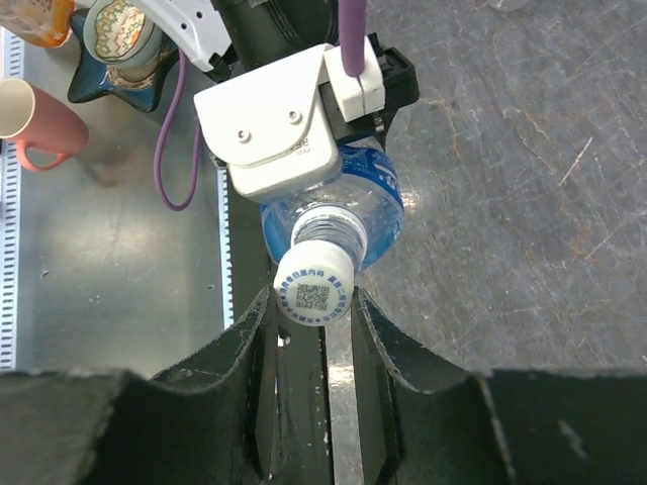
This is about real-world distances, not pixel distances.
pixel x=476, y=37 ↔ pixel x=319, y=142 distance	466mm
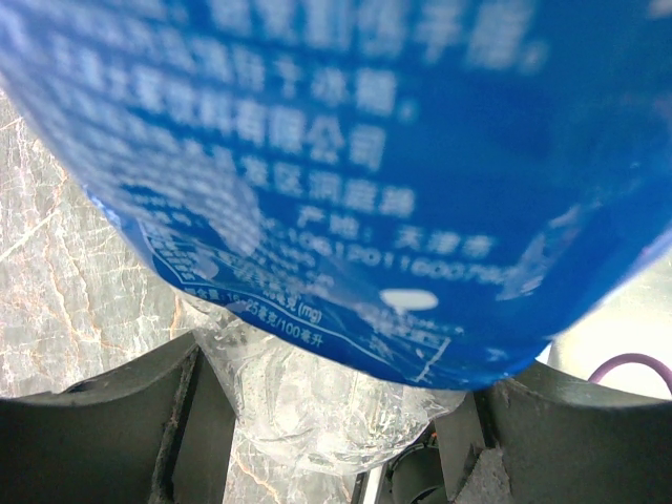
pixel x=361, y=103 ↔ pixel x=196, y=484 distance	94mm
